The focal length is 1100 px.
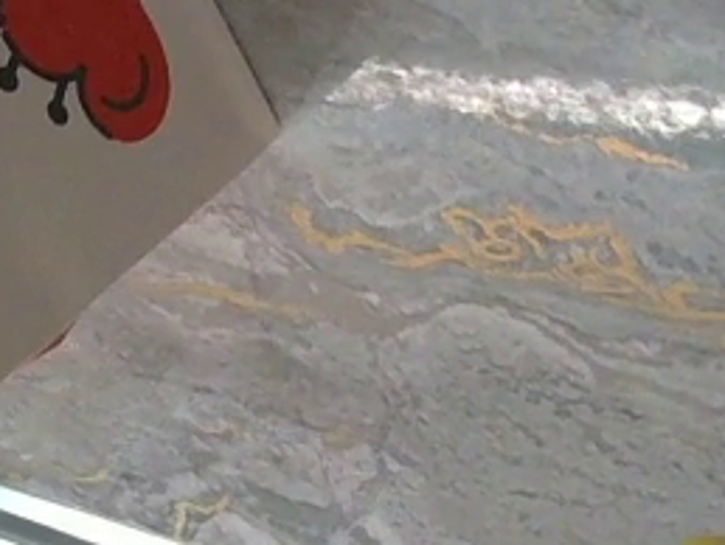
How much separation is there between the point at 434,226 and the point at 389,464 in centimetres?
5.1

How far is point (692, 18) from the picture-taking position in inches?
5.38

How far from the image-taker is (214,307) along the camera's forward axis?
195 mm

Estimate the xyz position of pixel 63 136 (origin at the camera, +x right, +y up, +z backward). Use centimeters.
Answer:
(-4.1, 1.9, -14.6)

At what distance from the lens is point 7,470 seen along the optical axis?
24.9 centimetres

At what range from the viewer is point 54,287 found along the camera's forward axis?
144 mm

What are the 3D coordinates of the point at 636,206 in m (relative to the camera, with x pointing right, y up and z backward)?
(0.037, 0.009, -0.153)

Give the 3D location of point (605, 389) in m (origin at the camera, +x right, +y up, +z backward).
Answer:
(0.036, -0.017, -0.171)

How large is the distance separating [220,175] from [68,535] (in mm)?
120

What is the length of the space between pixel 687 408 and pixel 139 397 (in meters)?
0.104

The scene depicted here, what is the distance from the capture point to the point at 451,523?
7.82 inches

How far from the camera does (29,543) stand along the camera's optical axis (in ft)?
0.850

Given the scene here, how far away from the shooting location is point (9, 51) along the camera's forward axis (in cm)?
14.0

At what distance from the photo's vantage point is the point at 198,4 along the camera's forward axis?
0.533ft

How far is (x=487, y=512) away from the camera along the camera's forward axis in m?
0.193
